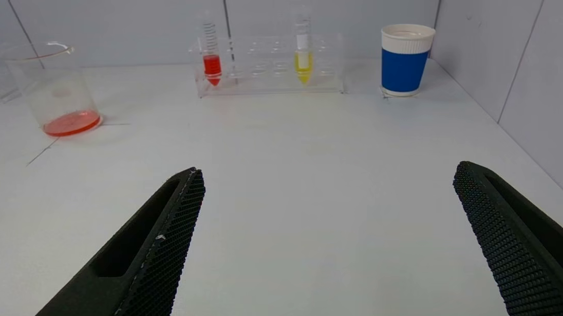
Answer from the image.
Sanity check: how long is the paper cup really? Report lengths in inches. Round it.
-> 4 inches
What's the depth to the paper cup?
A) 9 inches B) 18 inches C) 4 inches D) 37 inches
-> B) 18 inches
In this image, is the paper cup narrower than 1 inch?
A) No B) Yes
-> A) No
